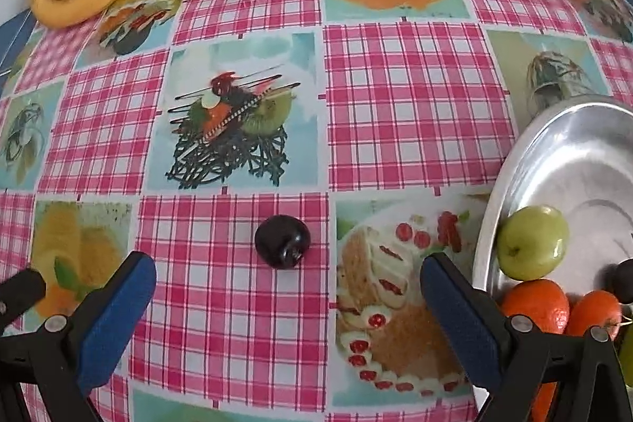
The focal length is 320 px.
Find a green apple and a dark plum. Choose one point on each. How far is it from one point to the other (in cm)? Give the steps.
Green apple: at (532, 241), depth ≈ 11.2 cm
Dark plum: at (282, 241), depth ≈ 15.2 cm
Gap in the image plane ≈ 11.4 cm
Depth gap = 15.2 − 11.2 = 4.0 cm
Total distance = √(gap in the image plane² + depth gap²) = √(11.4² + 4.0²) = 12.1 cm
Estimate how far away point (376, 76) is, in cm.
19.6
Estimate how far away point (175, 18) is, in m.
0.255
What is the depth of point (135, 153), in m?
0.212
